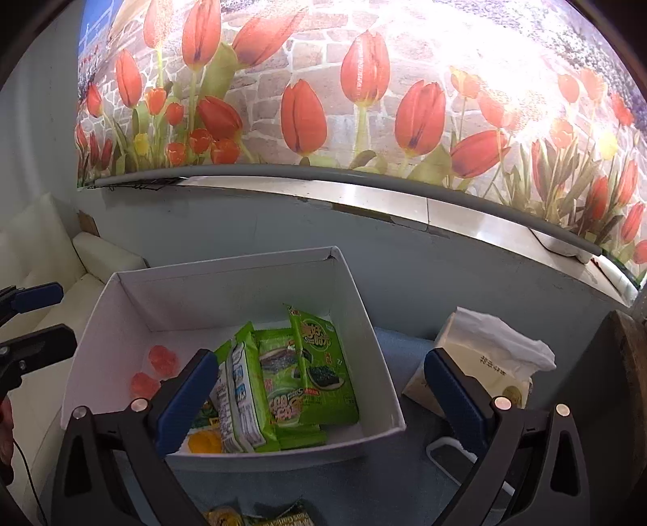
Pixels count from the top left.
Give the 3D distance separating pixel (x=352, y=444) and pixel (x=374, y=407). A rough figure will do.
0.07 m
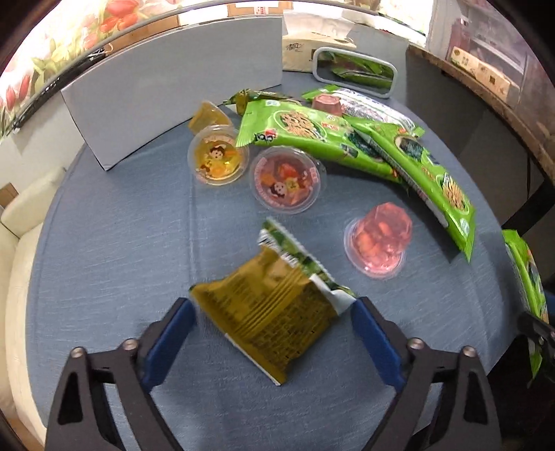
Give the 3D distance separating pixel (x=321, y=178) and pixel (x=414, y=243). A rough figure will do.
0.09 m
